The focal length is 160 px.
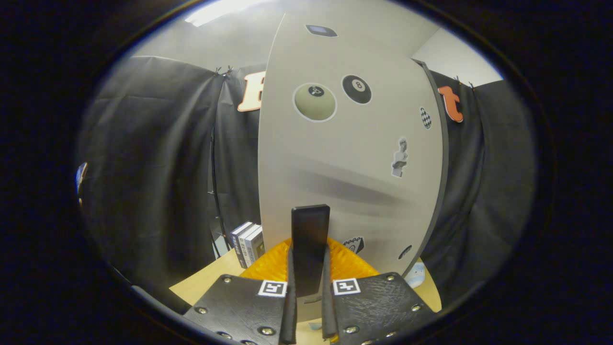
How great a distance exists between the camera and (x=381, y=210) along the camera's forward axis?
15.4 cm

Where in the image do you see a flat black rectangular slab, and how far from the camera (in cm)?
[310,247], 12.4 cm

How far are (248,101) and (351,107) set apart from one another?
72.0 cm

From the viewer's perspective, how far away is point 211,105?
0.638 m

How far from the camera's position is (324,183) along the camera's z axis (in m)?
0.139

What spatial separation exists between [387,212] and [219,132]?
2.771 feet

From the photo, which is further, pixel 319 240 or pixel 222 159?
pixel 222 159

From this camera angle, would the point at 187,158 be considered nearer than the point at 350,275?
No

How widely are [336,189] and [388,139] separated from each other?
8.2cm

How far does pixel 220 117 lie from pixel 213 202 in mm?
538

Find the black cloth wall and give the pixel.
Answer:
(158, 167)

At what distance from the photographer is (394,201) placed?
0.156 meters

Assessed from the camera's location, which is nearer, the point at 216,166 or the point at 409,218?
the point at 409,218

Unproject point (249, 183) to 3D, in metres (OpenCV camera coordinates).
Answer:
(-0.299, 0.025, 0.727)

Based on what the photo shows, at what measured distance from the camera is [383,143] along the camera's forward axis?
146 millimetres

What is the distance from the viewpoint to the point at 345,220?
0.486 ft

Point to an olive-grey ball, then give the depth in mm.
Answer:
[315, 103], 128 mm

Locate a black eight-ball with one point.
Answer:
(357, 89)

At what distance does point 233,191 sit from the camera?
749 millimetres

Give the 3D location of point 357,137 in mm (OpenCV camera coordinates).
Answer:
(45, -45, 140)

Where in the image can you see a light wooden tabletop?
(210, 281)

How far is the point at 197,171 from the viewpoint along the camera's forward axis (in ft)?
2.159
